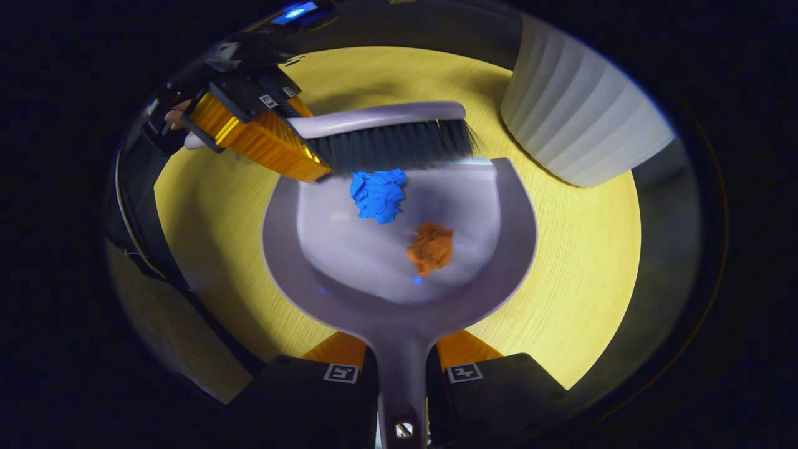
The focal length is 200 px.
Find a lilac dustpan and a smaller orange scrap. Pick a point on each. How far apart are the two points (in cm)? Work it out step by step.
Lilac dustpan: pixel (374, 312), depth ~ 13.2 cm
Smaller orange scrap: pixel (430, 248), depth ~ 15.4 cm
Difference across the image ~ 6.6 cm
Depth difference = 15.4 - 13.2 = 2.2 cm
Total distance = sqrt(difference across the image**2 + depth difference**2) = sqrt(6.6**2 + 2.2**2) = 7.0 cm
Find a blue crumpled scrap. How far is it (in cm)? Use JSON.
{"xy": [378, 194], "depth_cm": 16.3}
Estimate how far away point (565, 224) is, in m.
0.17
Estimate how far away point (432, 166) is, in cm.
16.9
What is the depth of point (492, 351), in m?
0.08
